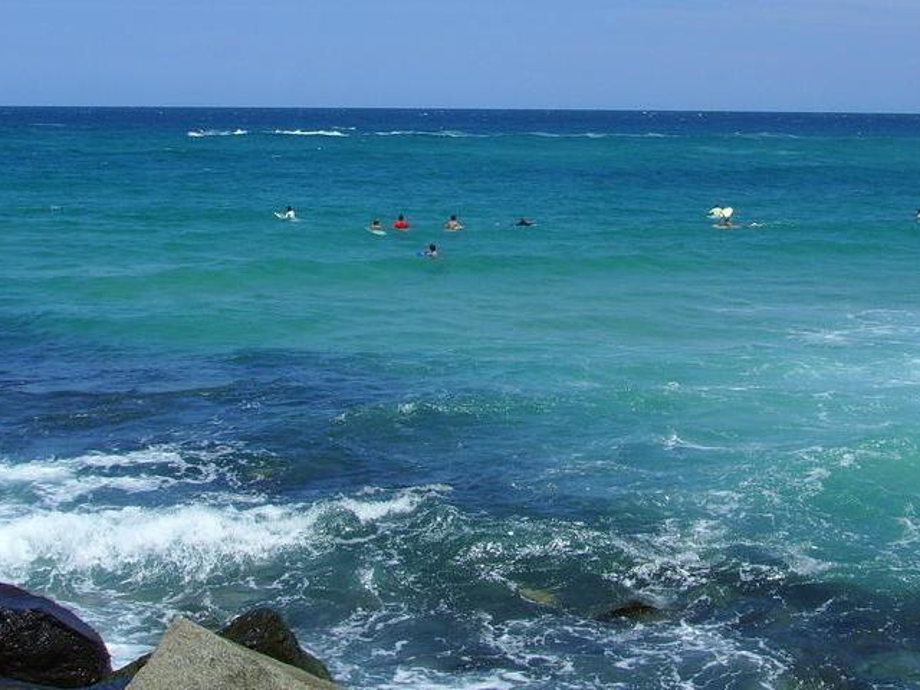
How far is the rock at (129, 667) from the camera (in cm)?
977.3
